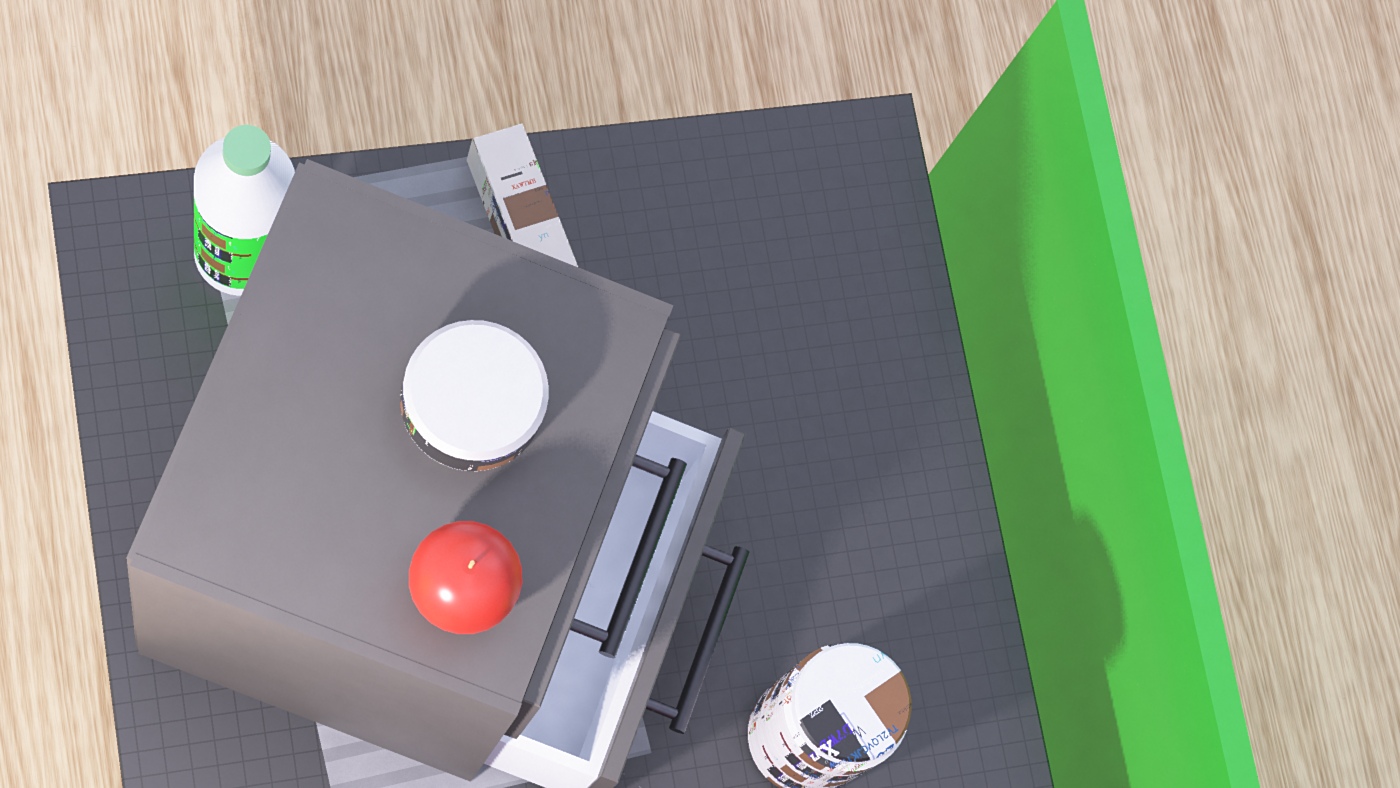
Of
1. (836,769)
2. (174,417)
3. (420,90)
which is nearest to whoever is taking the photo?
(836,769)

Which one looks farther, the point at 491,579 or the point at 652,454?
the point at 652,454

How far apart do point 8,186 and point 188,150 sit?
0.167 m

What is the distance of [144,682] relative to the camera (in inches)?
72.67

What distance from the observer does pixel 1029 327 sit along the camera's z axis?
2098mm

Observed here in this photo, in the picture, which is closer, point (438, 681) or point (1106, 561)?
point (438, 681)

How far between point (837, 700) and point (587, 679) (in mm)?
201

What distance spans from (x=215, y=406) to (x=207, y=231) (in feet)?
0.794

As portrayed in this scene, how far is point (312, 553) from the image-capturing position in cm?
160.3

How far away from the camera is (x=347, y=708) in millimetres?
1768

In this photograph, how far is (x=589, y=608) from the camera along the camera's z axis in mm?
1901

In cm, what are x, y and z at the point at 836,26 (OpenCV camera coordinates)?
(13.5, -36.4, 273.4)

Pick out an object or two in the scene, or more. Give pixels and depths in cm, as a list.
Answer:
- bottle (236, 204): 177.6 cm

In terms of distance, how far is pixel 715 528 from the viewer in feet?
6.377

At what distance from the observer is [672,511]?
1.908 m

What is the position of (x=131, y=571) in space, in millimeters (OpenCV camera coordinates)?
(-328, 103, 1597)

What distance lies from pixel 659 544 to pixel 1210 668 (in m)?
0.382

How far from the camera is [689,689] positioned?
6.003ft
